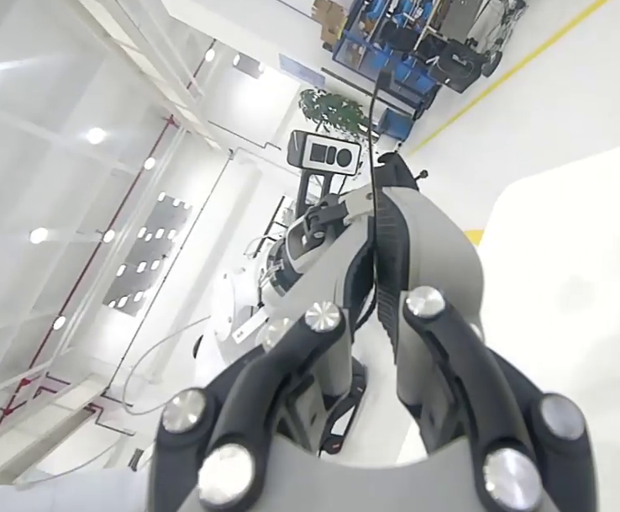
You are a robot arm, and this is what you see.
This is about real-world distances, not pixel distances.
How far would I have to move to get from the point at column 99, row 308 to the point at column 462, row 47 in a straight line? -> 8.00 m or so.
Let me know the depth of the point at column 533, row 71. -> Somewhere near 2.31 m.
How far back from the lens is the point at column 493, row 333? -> Maybe 0.53 m.
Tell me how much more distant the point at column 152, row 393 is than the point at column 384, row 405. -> 5.16 m.
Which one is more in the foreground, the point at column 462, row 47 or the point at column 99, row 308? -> The point at column 462, row 47, I think.
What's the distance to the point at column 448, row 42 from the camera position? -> That's 3.42 m.
